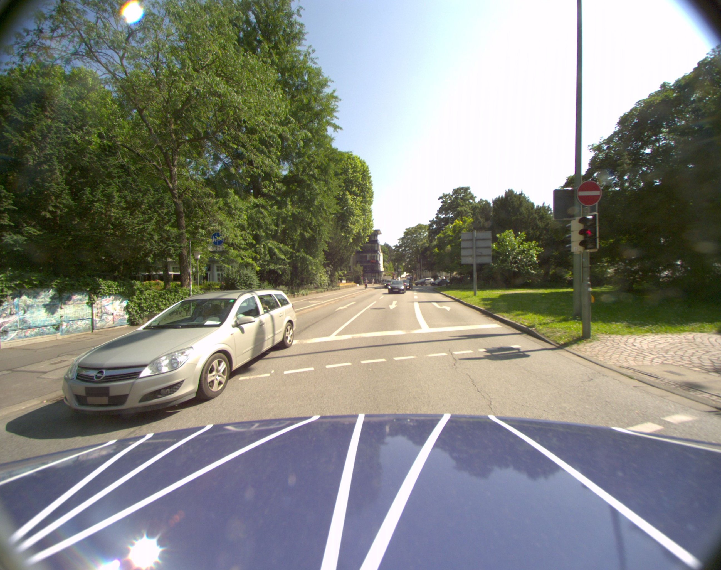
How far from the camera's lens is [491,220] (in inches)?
1207

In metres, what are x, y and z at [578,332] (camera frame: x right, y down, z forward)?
(6.20, 1.26, 7.23)

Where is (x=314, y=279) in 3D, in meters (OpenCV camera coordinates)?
(-5.41, -0.89, 28.67)

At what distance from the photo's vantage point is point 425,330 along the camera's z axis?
8853 millimetres

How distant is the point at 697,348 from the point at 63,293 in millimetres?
16044

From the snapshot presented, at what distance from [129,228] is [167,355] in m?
6.89

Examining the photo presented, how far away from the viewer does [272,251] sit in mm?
20933

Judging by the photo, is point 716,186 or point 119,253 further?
point 716,186

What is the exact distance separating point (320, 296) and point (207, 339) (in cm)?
2056

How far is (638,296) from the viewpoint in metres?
14.4

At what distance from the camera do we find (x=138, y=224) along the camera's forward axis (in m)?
7.85

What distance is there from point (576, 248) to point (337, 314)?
9.87 meters

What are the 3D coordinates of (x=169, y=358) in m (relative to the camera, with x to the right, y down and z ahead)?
(-2.48, 0.91, 3.26)

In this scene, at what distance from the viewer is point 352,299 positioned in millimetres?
21945

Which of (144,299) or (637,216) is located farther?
(637,216)

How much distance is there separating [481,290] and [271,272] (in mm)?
20020

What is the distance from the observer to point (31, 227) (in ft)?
23.7

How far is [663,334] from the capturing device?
6.31 metres

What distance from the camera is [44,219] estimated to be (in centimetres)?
708

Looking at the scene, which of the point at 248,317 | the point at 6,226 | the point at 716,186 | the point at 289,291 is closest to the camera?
the point at 248,317

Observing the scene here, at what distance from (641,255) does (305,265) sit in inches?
826

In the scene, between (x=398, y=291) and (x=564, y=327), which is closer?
(x=564, y=327)

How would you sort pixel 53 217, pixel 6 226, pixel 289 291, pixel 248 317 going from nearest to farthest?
pixel 248 317 → pixel 6 226 → pixel 53 217 → pixel 289 291
